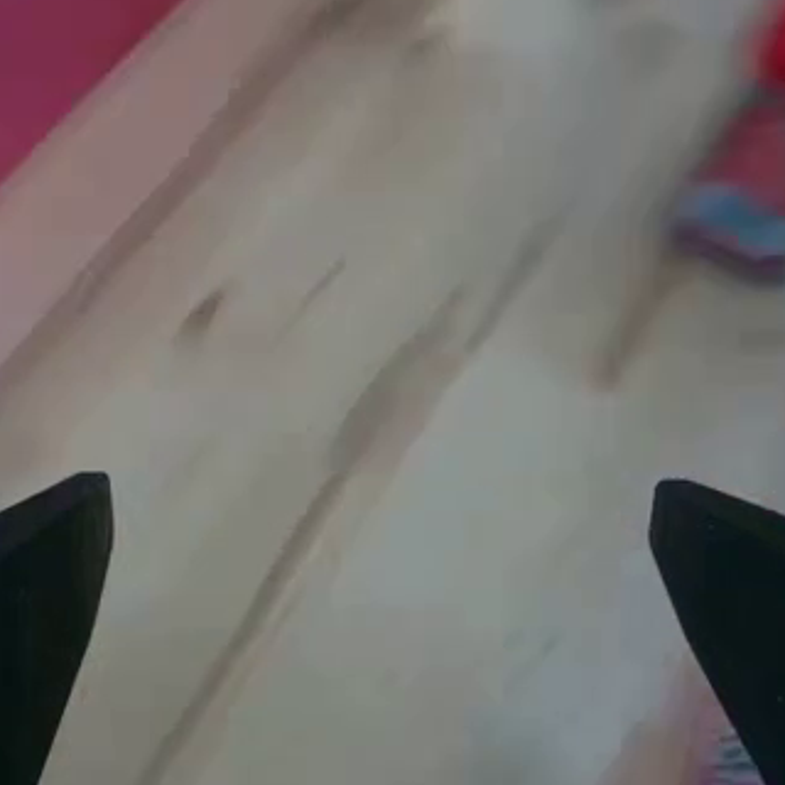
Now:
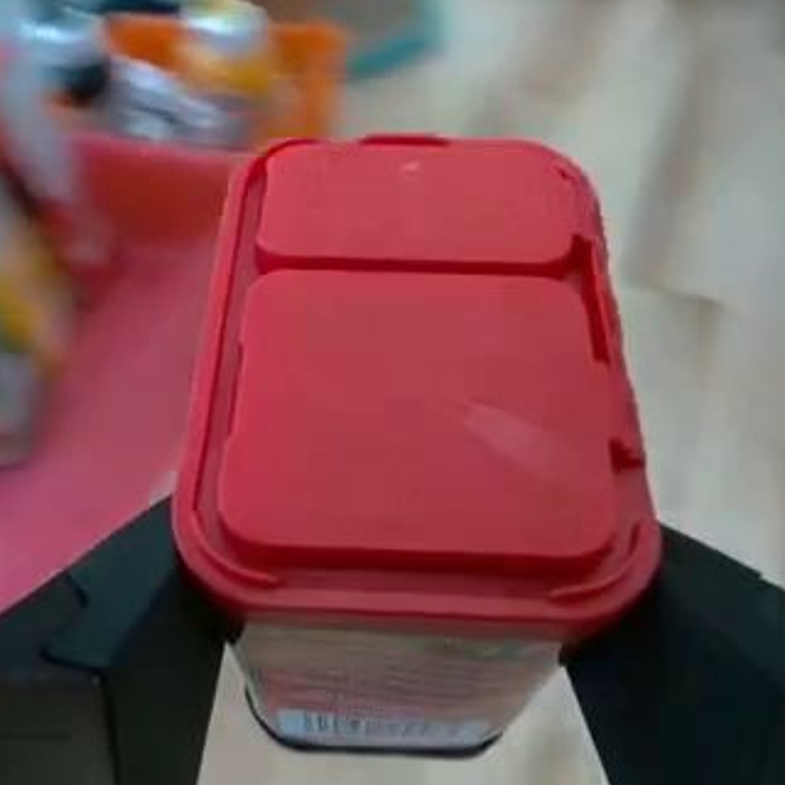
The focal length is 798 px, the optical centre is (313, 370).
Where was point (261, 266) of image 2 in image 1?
moved
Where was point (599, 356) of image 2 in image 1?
moved
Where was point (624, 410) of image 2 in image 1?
moved
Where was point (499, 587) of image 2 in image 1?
moved
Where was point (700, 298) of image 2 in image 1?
[650, 28]
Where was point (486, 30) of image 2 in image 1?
out of view
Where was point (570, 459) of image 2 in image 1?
moved
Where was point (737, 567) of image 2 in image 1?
on the gripper
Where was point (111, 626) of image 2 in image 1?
on the gripper
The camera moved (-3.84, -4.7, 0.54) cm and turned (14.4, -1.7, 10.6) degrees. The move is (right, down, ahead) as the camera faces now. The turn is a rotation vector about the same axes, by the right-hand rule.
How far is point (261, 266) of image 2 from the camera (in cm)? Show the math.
Same point in image 1: it moved, so can't triangulate
Estimated depth ≈ 9.5 cm
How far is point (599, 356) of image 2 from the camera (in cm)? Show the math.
Same point in image 1: it moved, so can't triangulate
Estimated depth ≈ 8.7 cm
